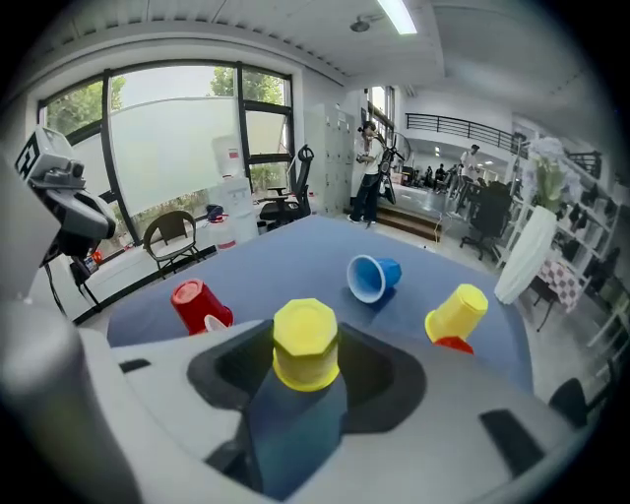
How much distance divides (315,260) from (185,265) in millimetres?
2009

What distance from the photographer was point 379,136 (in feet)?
5.329

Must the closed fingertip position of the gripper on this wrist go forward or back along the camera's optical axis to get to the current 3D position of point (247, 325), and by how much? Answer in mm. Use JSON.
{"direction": "back", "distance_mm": 22}

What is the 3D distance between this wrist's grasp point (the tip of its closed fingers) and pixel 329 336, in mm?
27

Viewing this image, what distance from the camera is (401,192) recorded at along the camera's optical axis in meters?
3.754

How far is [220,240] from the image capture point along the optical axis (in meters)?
1.483

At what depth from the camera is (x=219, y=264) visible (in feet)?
1.090

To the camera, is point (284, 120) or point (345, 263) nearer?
point (345, 263)

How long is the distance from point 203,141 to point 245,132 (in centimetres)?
59.8

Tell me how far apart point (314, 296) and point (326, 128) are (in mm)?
2448

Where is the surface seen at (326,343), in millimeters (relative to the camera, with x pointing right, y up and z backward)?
(13, -60, -89)

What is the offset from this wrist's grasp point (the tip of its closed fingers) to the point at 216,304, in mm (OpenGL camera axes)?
(-116, -19, -73)

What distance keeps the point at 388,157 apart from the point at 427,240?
135.0 cm

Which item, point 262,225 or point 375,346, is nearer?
point 375,346

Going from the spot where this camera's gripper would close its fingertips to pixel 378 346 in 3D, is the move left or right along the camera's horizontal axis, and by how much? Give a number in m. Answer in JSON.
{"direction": "right", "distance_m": 0.045}

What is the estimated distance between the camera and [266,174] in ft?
7.701

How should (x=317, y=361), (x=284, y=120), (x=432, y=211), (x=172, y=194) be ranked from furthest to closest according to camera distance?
(x=432, y=211)
(x=284, y=120)
(x=172, y=194)
(x=317, y=361)

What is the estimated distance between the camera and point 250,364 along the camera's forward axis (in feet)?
0.232

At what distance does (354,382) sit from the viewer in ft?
0.230

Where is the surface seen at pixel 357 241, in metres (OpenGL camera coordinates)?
(0.144, 0.029, -0.402)

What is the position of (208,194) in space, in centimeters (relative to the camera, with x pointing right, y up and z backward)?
(-143.4, 84.4, -187.3)

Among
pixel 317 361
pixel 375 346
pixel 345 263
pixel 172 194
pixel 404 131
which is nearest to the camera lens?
pixel 375 346

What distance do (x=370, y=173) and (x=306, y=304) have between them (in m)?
2.339

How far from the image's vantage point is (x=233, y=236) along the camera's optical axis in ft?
5.198

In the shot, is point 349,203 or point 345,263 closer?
point 345,263

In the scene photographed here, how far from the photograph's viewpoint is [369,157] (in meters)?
1.751

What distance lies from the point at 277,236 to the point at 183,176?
2.056 meters
